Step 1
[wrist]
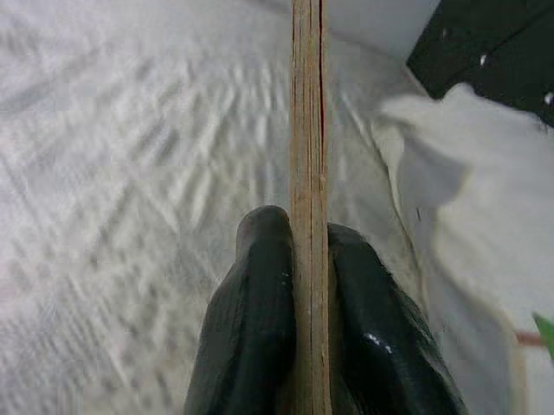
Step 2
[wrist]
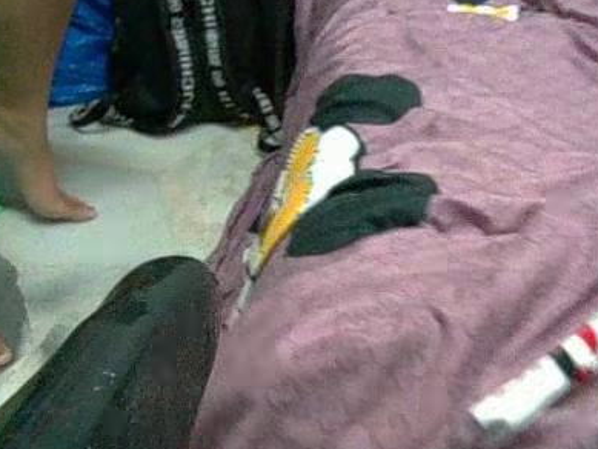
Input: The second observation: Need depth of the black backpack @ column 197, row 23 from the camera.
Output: 1208 mm
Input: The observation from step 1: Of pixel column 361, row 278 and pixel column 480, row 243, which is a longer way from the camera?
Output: pixel column 480, row 243
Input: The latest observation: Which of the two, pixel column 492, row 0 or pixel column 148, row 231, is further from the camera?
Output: pixel column 148, row 231
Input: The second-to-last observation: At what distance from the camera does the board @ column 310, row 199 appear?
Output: 77 mm
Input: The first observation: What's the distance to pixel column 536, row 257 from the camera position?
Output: 315 mm
